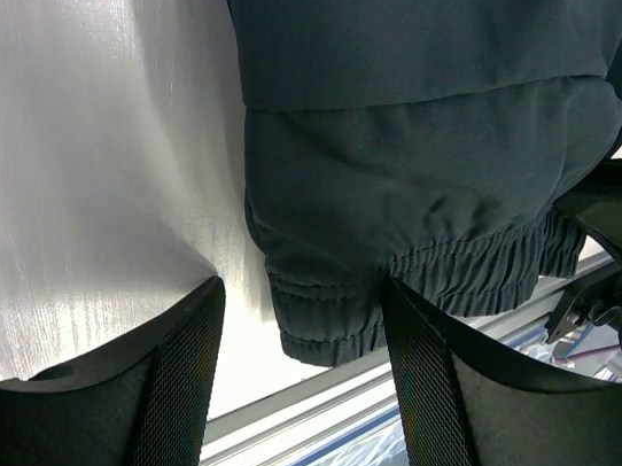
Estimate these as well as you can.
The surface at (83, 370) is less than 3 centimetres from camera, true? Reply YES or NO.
NO
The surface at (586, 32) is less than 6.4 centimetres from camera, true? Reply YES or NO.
NO
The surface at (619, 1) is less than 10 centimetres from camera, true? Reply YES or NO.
NO
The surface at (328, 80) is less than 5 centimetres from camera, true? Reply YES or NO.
NO
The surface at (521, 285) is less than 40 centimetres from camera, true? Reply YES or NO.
YES
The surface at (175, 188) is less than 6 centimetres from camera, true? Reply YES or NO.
NO
